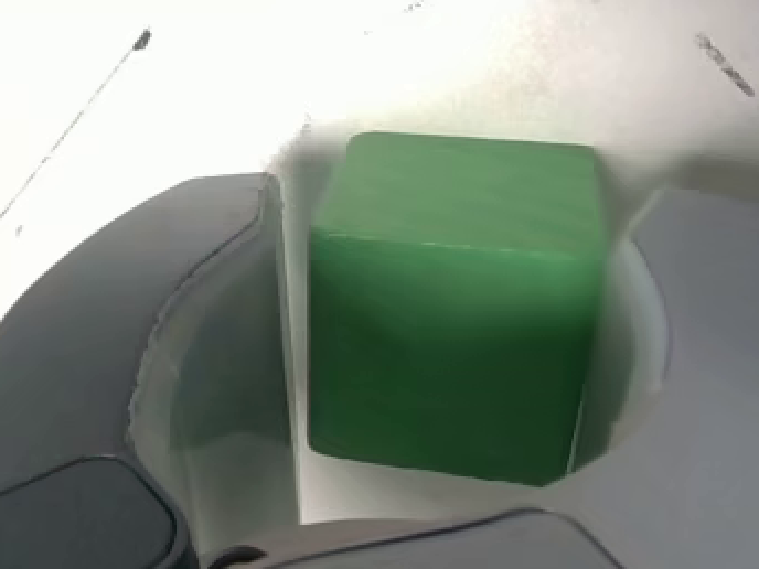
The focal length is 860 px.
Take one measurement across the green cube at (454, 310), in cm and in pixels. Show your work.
Real size ≈ 5.4 cm
Opposite edges: (442, 471), (467, 139)
Size in pixels = √((467 − 442)² + (471 − 139)²) = 333 px
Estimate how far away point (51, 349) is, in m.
0.09
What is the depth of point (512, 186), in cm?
12.6
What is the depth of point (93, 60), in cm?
15.7
